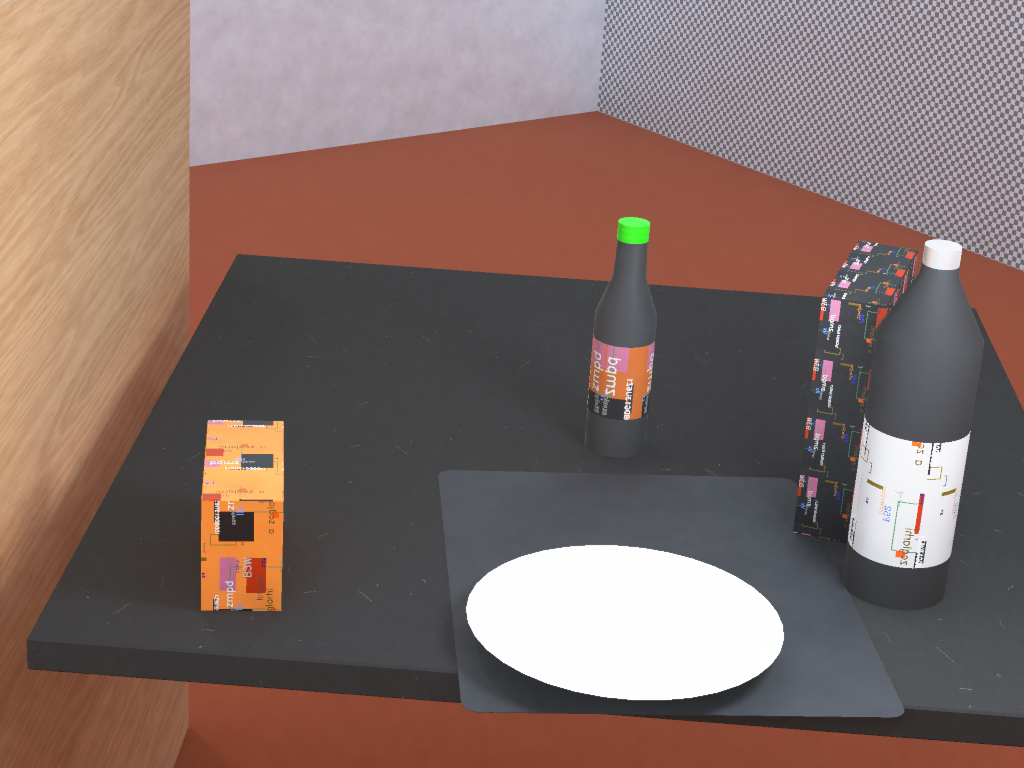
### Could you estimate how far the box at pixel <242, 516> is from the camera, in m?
1.63

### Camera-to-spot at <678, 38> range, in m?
5.61

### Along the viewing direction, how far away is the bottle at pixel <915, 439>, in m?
1.68

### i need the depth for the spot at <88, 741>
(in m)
2.14

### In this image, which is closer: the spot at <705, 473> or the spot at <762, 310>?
spot at <705, 473>

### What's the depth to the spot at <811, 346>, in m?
2.31

